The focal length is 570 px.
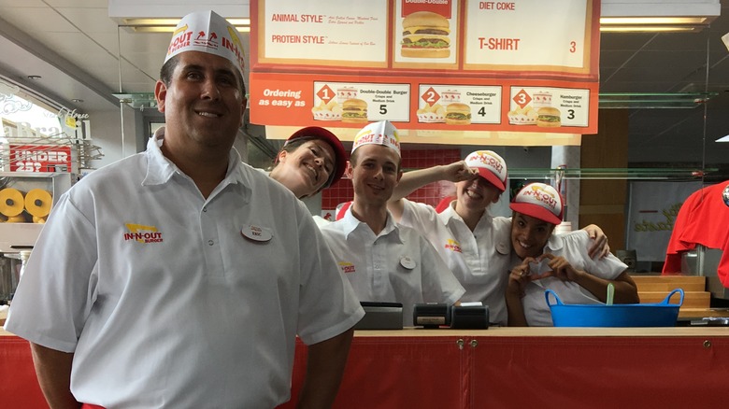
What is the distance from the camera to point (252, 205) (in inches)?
47.8

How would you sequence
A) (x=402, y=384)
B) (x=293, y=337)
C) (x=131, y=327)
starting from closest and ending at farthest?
(x=131, y=327)
(x=293, y=337)
(x=402, y=384)

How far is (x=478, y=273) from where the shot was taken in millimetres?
2330

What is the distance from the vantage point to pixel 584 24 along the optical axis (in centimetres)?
286

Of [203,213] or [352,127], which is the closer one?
[203,213]

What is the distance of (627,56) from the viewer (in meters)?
5.81

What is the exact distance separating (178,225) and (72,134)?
88.6 inches

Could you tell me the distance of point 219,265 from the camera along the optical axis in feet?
3.65

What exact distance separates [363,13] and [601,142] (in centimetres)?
319

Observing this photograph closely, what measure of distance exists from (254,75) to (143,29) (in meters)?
0.66

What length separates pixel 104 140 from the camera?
889 cm

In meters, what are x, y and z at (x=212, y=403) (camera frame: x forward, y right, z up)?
(1.07, -0.29, -0.38)

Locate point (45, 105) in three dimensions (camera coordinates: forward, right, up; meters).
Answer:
(7.38, -4.16, 1.30)

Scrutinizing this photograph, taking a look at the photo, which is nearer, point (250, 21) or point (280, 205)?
point (280, 205)

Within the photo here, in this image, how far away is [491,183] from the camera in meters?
2.35

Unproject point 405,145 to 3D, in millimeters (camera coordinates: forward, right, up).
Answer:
(2887, 207, 303)

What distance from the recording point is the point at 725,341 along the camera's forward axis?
5.14 ft

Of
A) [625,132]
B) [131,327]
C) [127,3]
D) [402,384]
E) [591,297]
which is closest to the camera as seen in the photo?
[131,327]

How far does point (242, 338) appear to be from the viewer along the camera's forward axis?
1.11 meters

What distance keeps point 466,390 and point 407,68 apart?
5.74ft

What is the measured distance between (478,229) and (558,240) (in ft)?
1.07

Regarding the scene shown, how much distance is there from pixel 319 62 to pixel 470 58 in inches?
29.8

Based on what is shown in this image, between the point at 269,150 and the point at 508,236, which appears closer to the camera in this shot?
the point at 508,236
